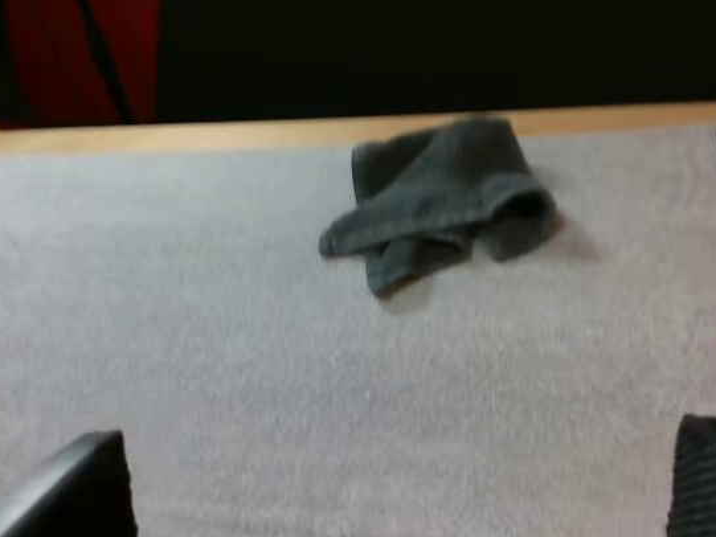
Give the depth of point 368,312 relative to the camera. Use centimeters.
Estimated at 62.9 centimeters.
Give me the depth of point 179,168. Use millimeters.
Depth: 858 millimeters.
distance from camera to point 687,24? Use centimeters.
The camera is 101.5 centimeters from point 687,24.
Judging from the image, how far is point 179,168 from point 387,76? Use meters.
~0.397 meters
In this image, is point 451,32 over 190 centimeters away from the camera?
No
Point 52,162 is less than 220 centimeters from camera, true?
Yes
